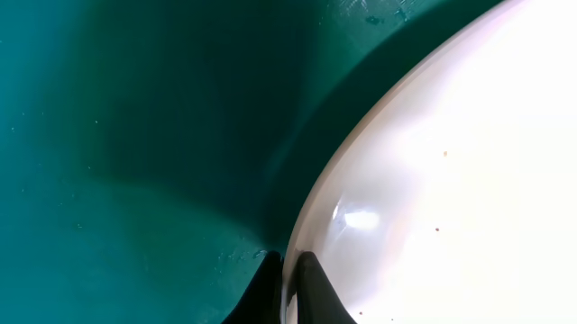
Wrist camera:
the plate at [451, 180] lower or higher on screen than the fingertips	higher
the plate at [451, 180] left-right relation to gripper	right
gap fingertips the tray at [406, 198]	4 centimetres
